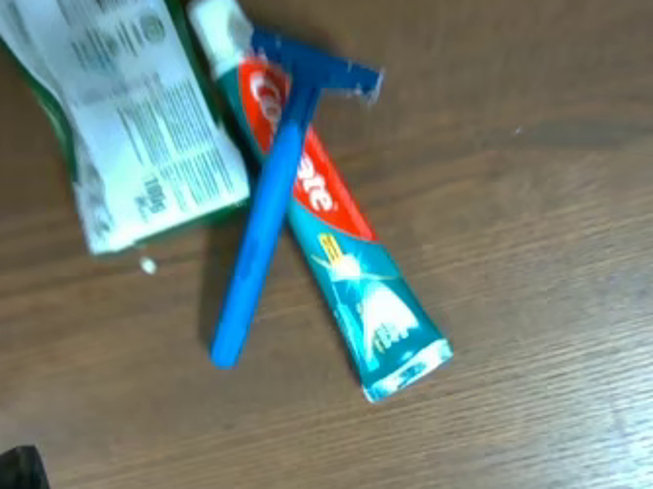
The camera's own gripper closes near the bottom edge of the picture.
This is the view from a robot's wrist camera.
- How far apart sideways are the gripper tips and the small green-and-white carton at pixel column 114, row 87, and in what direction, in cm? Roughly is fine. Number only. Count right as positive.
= -7
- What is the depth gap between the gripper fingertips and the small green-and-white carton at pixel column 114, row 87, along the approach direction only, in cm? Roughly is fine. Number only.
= 12
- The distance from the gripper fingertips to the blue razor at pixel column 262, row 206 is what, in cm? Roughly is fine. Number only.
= 12
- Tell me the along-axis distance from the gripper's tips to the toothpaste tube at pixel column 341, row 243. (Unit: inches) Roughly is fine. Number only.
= 5
